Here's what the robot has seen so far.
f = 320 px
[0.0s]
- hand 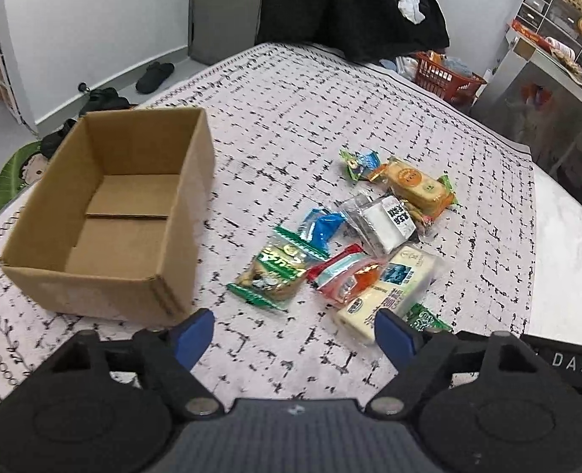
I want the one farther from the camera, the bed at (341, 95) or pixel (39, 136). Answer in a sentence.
Pixel (39, 136) sits farther back.
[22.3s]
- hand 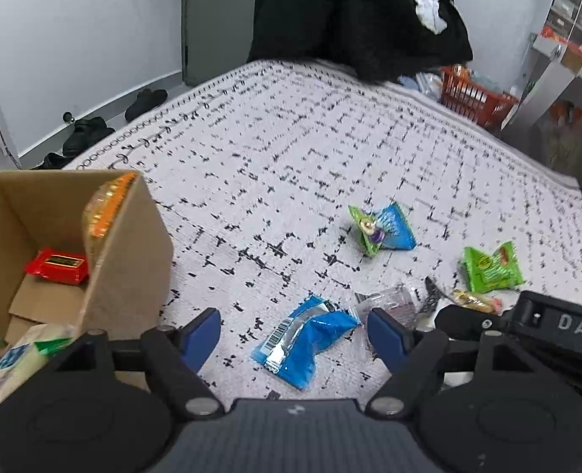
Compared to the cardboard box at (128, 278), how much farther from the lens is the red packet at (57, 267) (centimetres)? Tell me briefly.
Around 4.6 centimeters deeper.
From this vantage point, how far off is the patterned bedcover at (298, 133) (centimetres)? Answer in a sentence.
It's roughly 36.6 centimeters from the lens.
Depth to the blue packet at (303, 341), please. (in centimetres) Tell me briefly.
Approximately 19.3 centimeters.
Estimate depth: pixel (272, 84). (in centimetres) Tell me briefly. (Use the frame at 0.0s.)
About 50.7 centimeters.
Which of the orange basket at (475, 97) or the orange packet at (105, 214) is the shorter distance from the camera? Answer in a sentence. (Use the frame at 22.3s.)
I'd say the orange packet.
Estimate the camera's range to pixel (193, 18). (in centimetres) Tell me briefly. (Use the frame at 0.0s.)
128.8 centimeters, roughly.
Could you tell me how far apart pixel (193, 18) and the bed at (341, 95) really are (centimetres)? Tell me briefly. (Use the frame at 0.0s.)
About 131.2 centimeters apart.
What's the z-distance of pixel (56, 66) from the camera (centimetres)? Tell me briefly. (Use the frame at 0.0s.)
Around 86.3 centimeters.
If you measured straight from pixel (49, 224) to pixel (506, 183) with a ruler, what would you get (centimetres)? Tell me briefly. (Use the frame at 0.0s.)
approx 63.6 centimeters
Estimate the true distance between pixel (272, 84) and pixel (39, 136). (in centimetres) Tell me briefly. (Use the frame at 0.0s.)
Estimated: 113.2 centimeters.
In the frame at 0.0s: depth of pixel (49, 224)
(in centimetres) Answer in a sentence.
The depth is 24.0 centimeters.
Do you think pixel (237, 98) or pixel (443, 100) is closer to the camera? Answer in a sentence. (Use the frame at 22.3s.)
That would be pixel (237, 98).
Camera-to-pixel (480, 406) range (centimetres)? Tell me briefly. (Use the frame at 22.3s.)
Somewhere near 5.2 centimeters.
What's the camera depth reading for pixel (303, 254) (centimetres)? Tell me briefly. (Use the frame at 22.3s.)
Roughly 25.9 centimeters from the viewpoint.
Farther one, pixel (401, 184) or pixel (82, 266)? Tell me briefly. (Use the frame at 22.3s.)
Probably pixel (401, 184).
